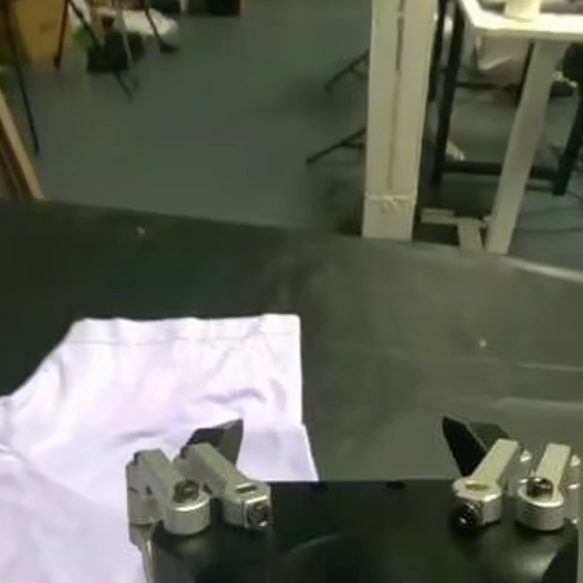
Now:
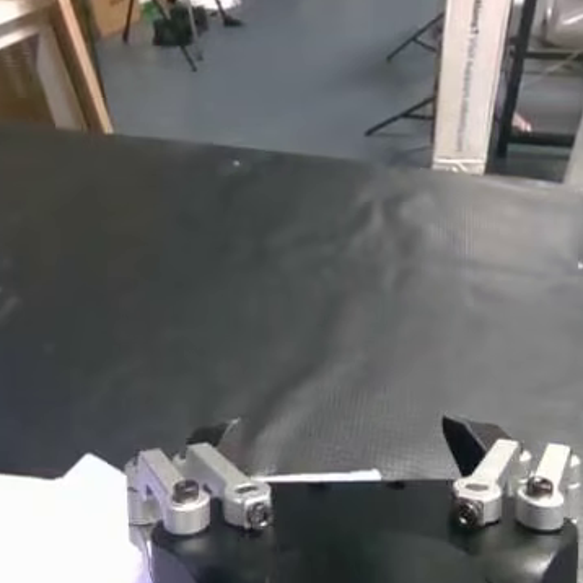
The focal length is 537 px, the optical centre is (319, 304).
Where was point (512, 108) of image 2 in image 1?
[444, 138]
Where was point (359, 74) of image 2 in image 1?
[297, 101]
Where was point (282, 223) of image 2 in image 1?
[183, 302]
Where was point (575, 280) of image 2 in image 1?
[476, 361]
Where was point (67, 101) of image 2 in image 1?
out of view
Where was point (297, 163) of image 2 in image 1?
[204, 231]
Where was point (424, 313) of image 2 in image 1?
[324, 405]
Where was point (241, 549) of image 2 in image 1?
on the gripper
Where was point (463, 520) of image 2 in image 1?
on the gripper
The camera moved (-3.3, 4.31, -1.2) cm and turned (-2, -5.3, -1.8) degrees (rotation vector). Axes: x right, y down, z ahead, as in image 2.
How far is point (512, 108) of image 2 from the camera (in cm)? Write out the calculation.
Match in image 1: (444, 138)
Lens distortion: small
With the camera's turn undone = (444, 138) rotated by (2, 5.3, 1.8) degrees = (505, 117)
Disparity in y = 117 - 108 = 9 px, too small to triangulate
Depth ≈ 199.9 cm
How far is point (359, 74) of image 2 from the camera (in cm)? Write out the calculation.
Match in image 1: (297, 101)
Lens distortion: small
With the camera's turn undone = (297, 101) rotated by (2, 5.3, 1.8) degrees = (354, 79)
Disparity in x = 354 - 359 = -5 px, too small to triangulate
Depth ≈ 290.3 cm
